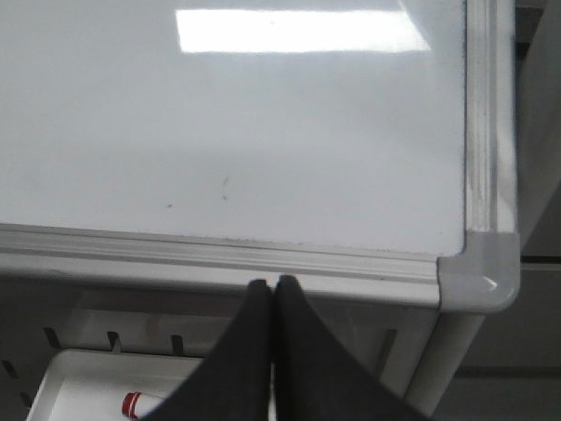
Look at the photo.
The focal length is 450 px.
Prompt: Tell me the along-axis distance from the gripper's tips to the white tray at pixel 86,394. Roughly is fine.
Response: The white tray at pixel 86,394 lies ahead of the gripper tips, along the gripper axis, by 13cm.

Prompt: how much do we shift the wrist sideways to center the fingers on the white tray at pixel 86,394
Roughly is fine.
Response: The off-center distance of the white tray at pixel 86,394 from the gripper centerline is 12cm to the left.

Prompt: What vertical offset, in the gripper frame, lies between the white tray at pixel 86,394 and the gripper's approach axis? Roughly is fine.
Response: The TCP, moving up or down in the tool frame to center on the white tray at pixel 86,394, needs to go 16cm down.

